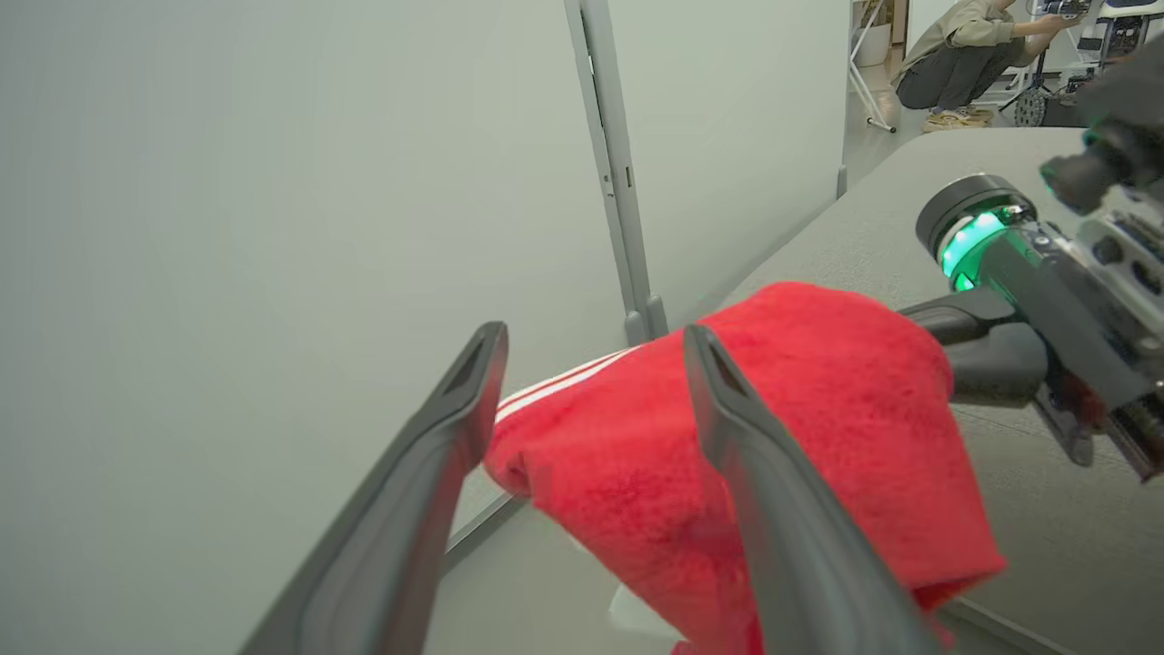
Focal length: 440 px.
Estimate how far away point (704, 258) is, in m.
0.985
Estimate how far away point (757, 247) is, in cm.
113.7
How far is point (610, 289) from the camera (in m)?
0.805
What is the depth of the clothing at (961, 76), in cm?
214.7
